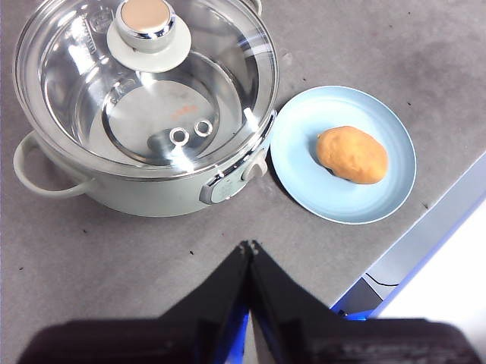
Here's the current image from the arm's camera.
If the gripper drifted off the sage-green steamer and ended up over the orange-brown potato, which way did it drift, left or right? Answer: Right.
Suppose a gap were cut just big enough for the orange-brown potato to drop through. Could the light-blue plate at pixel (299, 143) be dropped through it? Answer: No.
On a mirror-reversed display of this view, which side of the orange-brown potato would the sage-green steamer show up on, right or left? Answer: Right.
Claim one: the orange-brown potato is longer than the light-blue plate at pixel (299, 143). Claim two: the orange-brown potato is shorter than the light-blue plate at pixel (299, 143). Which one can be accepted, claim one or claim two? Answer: Claim two.
